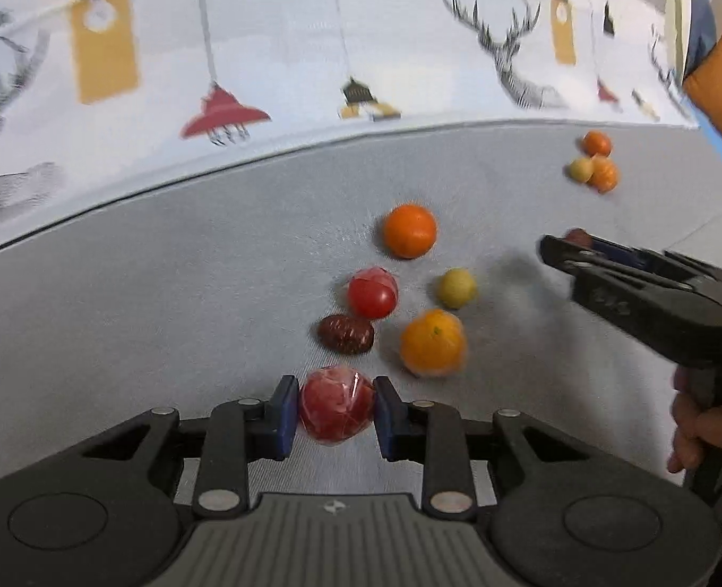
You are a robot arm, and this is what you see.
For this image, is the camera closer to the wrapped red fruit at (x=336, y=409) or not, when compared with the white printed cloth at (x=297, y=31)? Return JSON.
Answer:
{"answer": true}
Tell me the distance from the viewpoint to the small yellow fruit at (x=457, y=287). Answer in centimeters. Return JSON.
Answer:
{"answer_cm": 25}
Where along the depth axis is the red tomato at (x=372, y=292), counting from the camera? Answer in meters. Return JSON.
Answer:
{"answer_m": 0.23}
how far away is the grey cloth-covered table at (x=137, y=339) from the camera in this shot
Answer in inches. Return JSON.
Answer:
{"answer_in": 8}
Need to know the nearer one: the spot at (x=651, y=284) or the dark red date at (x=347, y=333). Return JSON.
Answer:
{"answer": "spot at (x=651, y=284)"}
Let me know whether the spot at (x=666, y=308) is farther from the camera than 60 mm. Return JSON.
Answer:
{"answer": true}
